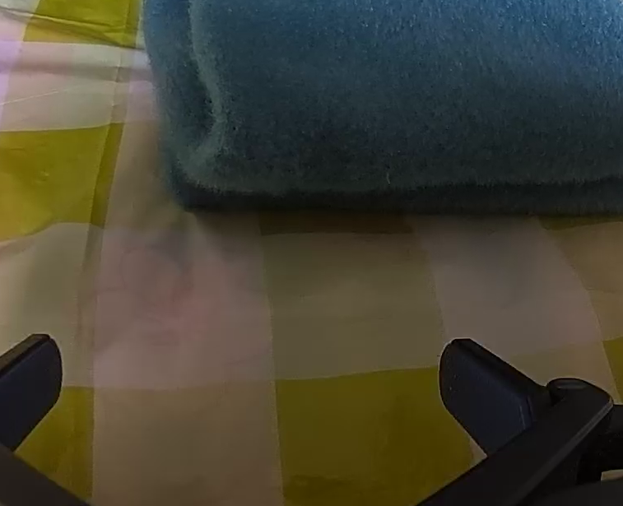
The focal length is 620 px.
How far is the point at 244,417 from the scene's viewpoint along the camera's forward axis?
16.9cm

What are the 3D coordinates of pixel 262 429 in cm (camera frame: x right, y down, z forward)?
(-1.3, 5.0, 16.7)

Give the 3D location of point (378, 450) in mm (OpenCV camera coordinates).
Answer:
(20, 56, 167)

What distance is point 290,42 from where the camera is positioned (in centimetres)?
17.6

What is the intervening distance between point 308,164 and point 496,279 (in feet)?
0.265

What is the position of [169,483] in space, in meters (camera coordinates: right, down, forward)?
(-0.037, 0.063, 0.156)

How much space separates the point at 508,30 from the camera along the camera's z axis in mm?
203

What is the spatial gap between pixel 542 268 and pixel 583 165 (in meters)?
0.039

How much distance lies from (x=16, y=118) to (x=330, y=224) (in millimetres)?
135

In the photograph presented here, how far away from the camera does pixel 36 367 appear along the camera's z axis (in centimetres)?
11.6

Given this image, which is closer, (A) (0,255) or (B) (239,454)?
(B) (239,454)

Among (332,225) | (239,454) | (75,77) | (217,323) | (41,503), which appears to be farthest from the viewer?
(75,77)

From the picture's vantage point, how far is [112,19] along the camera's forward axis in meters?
0.271

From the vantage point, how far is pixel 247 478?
0.159 m

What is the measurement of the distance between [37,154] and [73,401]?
0.338 feet

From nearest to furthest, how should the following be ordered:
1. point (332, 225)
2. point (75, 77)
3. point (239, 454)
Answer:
point (239, 454) < point (332, 225) < point (75, 77)

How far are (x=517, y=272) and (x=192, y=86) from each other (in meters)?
0.125

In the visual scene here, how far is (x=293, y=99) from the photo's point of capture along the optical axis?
16.5 centimetres

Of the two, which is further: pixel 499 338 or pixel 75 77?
pixel 75 77

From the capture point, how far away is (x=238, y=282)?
0.195 meters

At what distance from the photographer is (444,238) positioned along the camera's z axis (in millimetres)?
212

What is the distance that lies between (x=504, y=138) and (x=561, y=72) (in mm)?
41

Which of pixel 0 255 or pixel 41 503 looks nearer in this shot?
pixel 41 503
